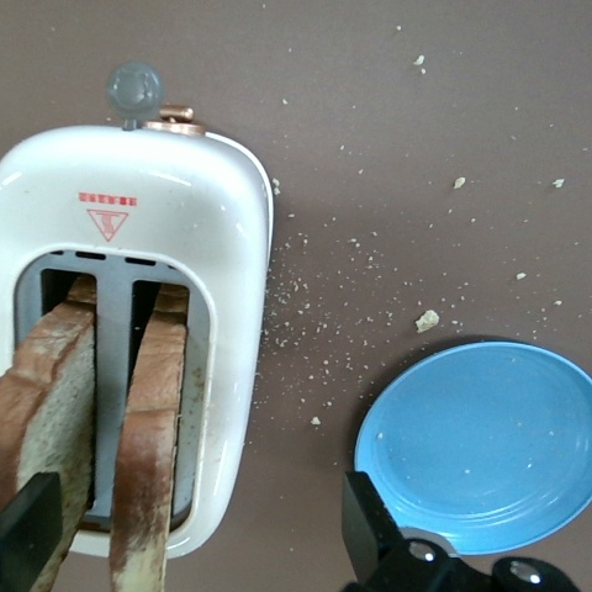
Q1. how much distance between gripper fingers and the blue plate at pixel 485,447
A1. 0.324 meters.

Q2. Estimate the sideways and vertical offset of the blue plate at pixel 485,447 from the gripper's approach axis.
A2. 0.220 meters right, 0.079 meters down.

